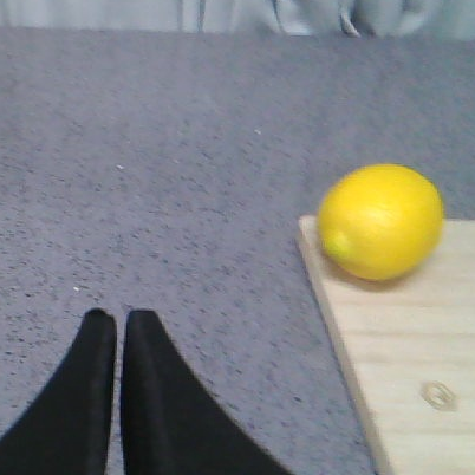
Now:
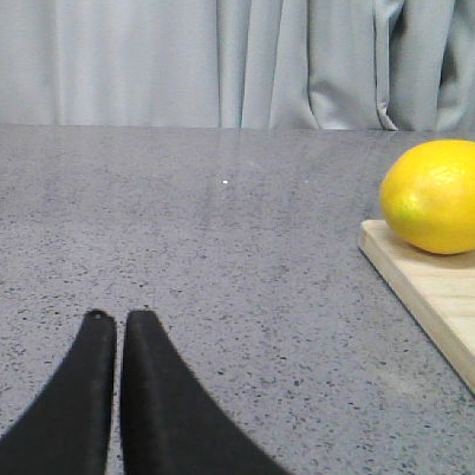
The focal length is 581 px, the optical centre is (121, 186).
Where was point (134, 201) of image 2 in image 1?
[90, 166]
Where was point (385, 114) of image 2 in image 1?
[348, 20]
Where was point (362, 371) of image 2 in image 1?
[275, 405]
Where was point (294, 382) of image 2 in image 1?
hidden
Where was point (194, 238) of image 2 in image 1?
[146, 225]
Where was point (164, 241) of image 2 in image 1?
[118, 231]
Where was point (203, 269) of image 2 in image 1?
[153, 273]
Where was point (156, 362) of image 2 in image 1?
on the gripper
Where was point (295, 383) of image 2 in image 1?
hidden
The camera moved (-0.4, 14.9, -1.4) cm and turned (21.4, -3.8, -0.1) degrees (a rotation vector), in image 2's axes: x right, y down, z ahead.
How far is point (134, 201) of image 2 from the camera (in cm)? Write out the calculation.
In image 1: (90, 166)
Lens distortion: small
Corrected for the turn = (90, 166) rotated by (-21.4, 3.8, 0.1) degrees = (128, 391)
Shift in y = 391 − 201 = 190 px
Pixels from centre = 391 − 186 = 205 px
Depth = (focal length × move down − pixels from centre × move ahead) ÷ shift = (581 × 14.9 − 205 × (-1.4)) ÷ 190 = (8656.9 − (-287)) ÷ 190 = 8943.9 ÷ 190 = 47.1 cm
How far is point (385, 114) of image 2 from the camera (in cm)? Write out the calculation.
In image 1: (348, 20)
Lens distortion: small
Corrected for the turn = (348, 20) rotated by (-21.4, 3.8, 0.1) degrees = (385, 241)
Shift in y = 241 − 114 = 127 px
Pixels from centre = 241 − 186 = 55 px
Depth = (focal length × move down − pixels from centre × move ahead) ÷ shift = (581 × 14.9 − 55 × (-1.4)) ÷ 127 = (8656.9 − (-77)) ÷ 127 = 8733.9 ÷ 127 = 68.8 cm
